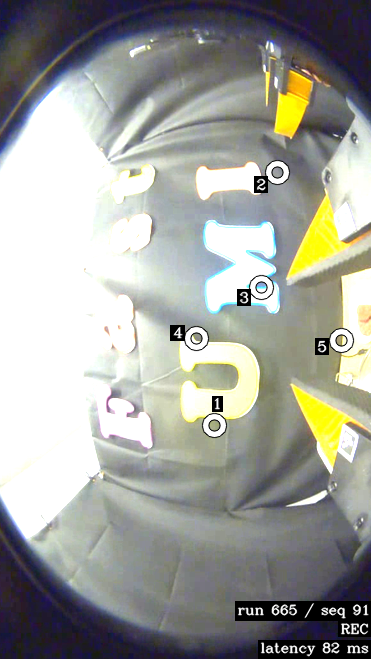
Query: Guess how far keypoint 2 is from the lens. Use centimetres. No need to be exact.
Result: ~56 centimeters.
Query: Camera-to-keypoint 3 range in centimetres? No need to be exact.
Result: ~64 centimeters.
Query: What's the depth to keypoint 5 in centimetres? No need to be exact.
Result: ~58 centimeters.
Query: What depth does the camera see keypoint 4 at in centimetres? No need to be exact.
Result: ~71 centimeters.
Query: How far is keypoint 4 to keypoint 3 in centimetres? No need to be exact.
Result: ~31 centimeters.
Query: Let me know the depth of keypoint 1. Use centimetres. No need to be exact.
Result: ~71 centimeters.
